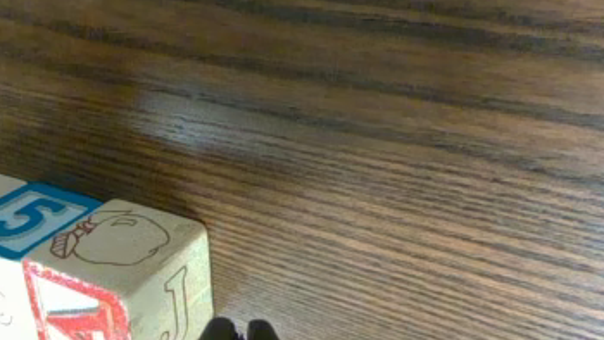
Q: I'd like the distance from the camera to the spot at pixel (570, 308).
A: 104 mm
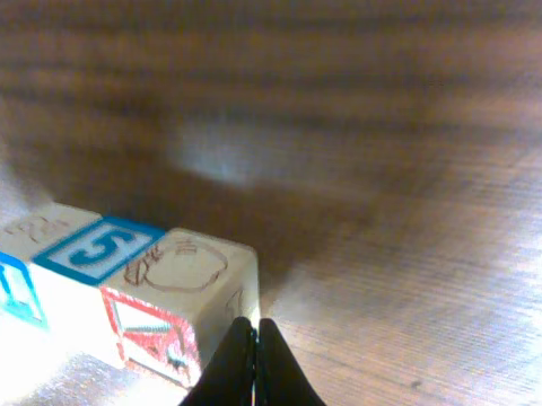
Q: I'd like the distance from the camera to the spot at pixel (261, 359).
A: 72 mm
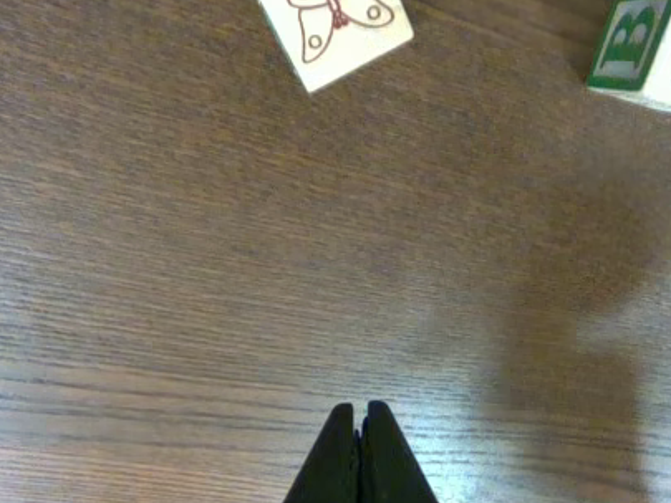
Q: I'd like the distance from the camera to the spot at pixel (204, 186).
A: 171 mm
